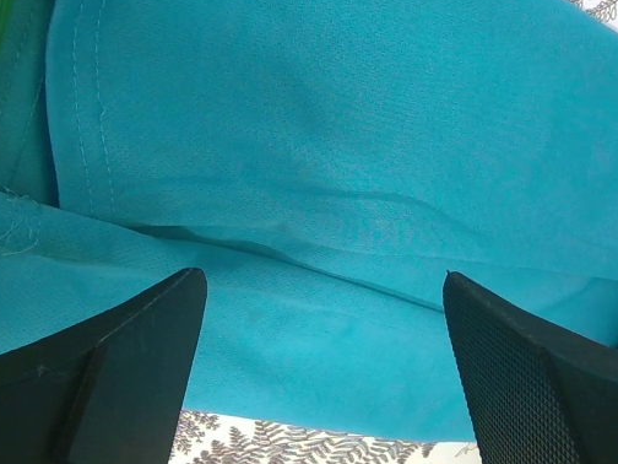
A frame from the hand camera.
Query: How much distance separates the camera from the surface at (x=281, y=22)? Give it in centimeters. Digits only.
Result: 15.9
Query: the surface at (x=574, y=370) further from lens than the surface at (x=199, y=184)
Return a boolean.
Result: False
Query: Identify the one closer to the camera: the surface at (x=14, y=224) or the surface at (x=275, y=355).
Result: surface at (x=14, y=224)
